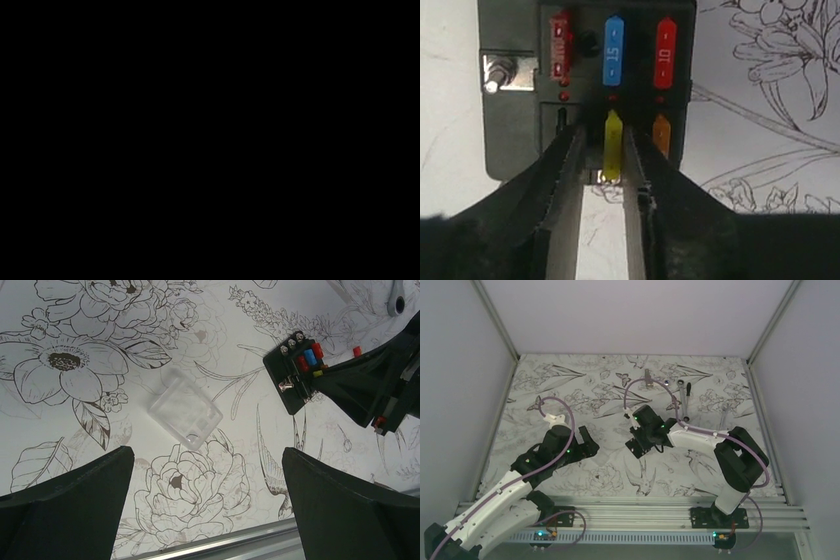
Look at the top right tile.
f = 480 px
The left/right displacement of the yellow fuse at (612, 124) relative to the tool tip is 0.6 cm to the right.
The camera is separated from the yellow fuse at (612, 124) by 14.5 cm.
